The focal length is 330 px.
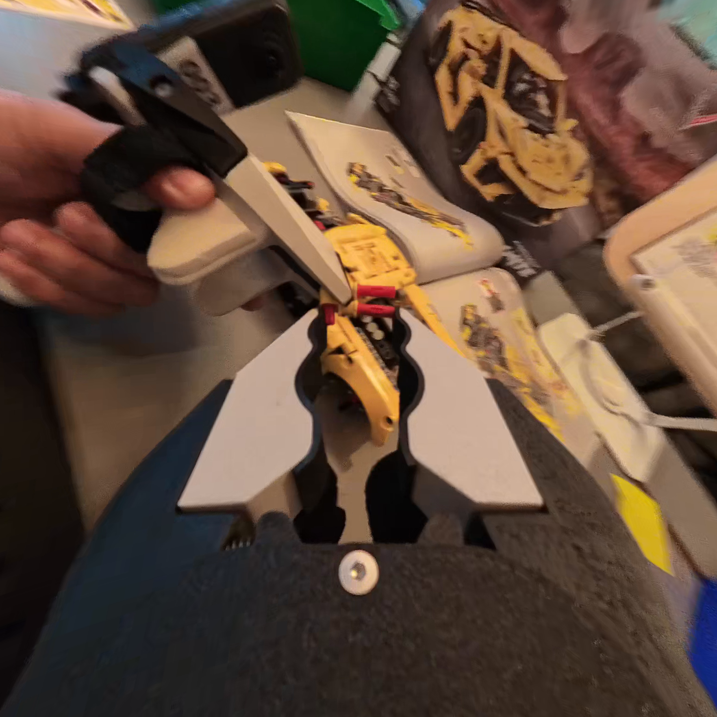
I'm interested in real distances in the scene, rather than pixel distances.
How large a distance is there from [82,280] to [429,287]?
0.288 meters

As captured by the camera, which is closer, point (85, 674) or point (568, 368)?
point (85, 674)

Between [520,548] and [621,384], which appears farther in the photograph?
[621,384]

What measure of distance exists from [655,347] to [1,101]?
359.1 cm

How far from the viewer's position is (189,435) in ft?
0.256

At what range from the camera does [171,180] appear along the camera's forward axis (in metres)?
0.119

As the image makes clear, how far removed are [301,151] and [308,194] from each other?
112 millimetres

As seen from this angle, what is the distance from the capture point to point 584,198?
0.390 meters

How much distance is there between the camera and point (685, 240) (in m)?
0.327

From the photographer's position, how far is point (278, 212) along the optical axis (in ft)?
0.400

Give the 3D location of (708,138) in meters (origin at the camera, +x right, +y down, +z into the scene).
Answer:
(0.347, -0.219, 0.311)

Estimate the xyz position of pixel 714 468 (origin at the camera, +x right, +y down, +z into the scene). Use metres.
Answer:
(2.058, 0.629, 1.889)

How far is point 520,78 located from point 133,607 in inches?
21.81

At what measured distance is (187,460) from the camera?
0.239ft

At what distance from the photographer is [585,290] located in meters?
2.479

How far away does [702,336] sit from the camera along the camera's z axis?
321mm

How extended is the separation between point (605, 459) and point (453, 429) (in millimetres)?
441

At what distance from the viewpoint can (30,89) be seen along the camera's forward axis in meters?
0.237

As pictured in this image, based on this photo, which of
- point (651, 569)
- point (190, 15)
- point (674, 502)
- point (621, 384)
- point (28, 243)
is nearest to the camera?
point (28, 243)

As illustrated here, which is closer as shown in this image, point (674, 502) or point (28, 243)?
point (28, 243)

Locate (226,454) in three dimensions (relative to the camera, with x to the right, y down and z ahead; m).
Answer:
(-0.029, 0.021, 0.074)

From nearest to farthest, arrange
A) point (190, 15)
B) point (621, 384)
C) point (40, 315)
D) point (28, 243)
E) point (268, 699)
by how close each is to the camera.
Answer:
point (268, 699) → point (28, 243) → point (190, 15) → point (40, 315) → point (621, 384)

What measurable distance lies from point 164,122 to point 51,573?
185mm
